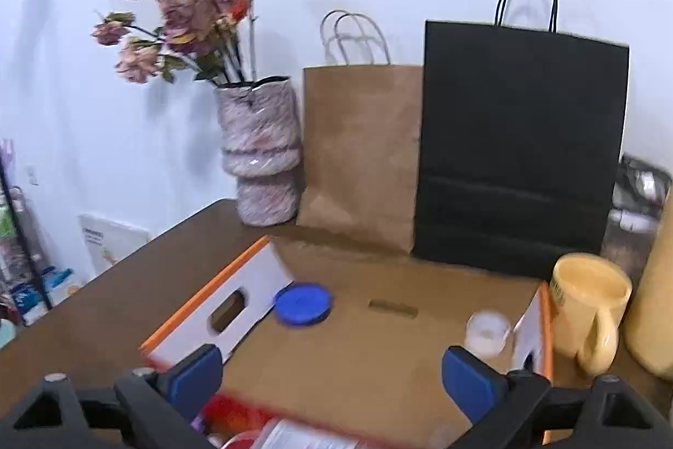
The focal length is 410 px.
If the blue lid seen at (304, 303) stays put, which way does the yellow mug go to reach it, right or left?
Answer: left
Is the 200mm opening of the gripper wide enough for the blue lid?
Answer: yep
